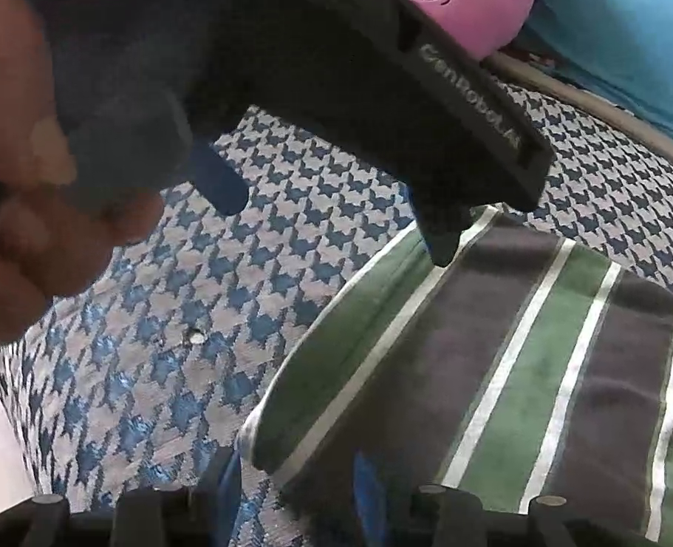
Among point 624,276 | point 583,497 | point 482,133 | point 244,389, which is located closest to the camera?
point 482,133

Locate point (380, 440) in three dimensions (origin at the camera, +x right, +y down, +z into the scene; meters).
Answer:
(0.015, 0.055, 0.177)

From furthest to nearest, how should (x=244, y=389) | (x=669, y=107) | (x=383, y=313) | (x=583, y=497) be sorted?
1. (x=669, y=107)
2. (x=383, y=313)
3. (x=244, y=389)
4. (x=583, y=497)

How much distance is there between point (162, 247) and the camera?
10.70 inches

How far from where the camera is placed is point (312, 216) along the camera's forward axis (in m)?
0.297

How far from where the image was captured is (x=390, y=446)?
17.6 cm

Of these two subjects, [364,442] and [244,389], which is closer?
[364,442]

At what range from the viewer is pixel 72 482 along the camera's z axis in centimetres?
16.8

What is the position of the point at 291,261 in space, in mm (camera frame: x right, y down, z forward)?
(-21, -6, 263)

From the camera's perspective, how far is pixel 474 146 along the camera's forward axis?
0.133 m

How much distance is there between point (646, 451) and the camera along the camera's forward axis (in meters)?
0.178

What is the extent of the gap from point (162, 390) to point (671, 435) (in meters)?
0.202

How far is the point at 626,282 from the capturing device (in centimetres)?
26.0

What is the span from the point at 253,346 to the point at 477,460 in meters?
0.098

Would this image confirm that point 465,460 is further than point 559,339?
No

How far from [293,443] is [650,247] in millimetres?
260

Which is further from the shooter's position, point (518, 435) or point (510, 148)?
point (518, 435)

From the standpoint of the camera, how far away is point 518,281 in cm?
25.6

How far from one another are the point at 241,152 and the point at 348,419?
0.764 feet

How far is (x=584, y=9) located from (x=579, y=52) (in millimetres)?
51

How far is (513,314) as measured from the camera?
0.775 feet

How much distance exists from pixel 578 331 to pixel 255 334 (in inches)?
5.62

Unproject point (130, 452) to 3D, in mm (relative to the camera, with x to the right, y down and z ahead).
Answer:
(-71, 61, 174)
